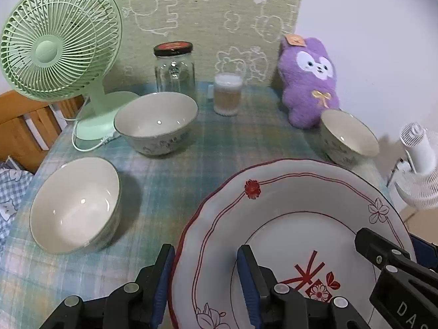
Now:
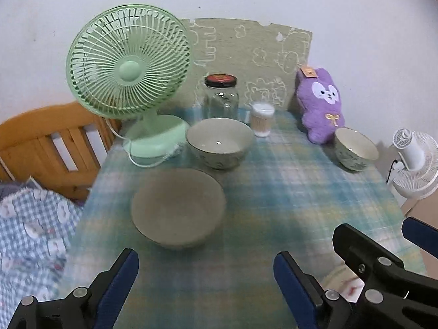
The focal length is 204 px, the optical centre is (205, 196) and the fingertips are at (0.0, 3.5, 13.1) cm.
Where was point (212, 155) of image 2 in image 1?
[133, 139]
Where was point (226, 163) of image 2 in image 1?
[154, 148]
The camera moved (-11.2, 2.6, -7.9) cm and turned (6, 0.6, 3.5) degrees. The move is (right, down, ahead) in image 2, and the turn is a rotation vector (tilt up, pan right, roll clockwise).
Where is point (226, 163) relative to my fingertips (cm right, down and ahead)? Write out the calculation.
Match in image 1: (154, 148)
Lens distortion: small
With the camera's turn undone = (154, 148) rotated by (-6, -0.6, -3.5) degrees = (151, 173)
Shift in x = 151 - 226 = -75 px
Pixels from centre = 151 - 205 = -54 px
Depth = (focal length * move right - pixels from centre * move ahead) / shift = (204 * (-11.2) - (-54) * (-7.9)) / (-75) = (-2284.8 - 426.6) / (-75) = -2711.4 / (-75) = 36.2 cm
Right of the camera ~ 3.9 cm
Down from the camera ~ -6.0 cm
From the fingertips = (right, down, depth) - fingertips = (3.9, -6.0, 36.2) - (0.0, 3.5, 13.1) = (3.9, -9.5, 23.1) cm
Between the fingers? no
